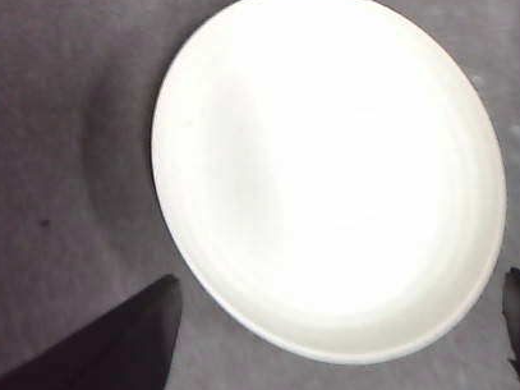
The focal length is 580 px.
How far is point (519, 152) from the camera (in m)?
0.396
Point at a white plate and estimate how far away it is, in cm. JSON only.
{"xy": [327, 160], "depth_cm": 33.2}
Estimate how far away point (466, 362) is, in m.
0.332
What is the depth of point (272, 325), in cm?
27.5
